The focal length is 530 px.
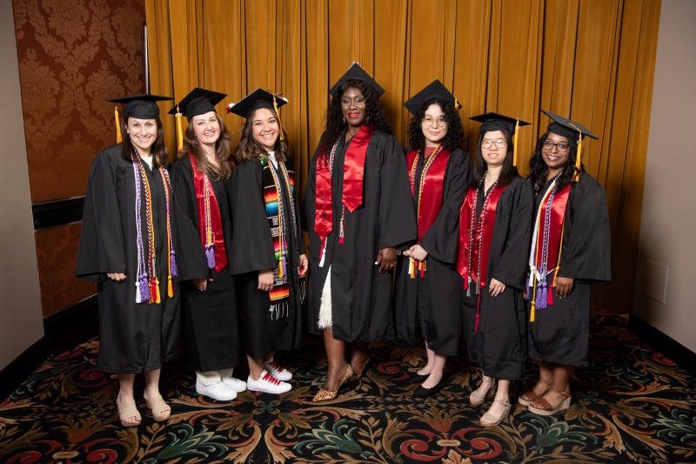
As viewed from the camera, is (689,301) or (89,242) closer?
(89,242)

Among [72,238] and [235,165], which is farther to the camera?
[72,238]

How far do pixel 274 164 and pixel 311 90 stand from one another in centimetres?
107

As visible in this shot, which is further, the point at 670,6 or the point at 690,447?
the point at 670,6

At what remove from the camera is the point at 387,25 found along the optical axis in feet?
12.1

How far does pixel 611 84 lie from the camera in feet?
12.8

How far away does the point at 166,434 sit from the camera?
2.62 meters

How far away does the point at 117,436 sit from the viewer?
2609mm

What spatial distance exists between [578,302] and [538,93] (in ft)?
5.91

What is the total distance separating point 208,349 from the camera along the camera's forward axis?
2.94 m

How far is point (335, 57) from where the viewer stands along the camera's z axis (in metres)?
3.74

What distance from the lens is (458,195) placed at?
2.88 meters

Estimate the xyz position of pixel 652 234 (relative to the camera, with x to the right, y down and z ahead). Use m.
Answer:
(2.26, 0.02, 3.90)

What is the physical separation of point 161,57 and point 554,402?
3399 millimetres

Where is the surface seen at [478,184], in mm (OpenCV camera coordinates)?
(688, -249, 2781)

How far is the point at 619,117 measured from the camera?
157 inches

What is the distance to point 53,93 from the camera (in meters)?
3.51

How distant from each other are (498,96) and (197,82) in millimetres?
2178

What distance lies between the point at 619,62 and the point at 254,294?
10.4 feet

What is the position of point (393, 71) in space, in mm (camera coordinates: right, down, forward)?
(324, -1137, 3734)

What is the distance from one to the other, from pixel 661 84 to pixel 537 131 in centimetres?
93
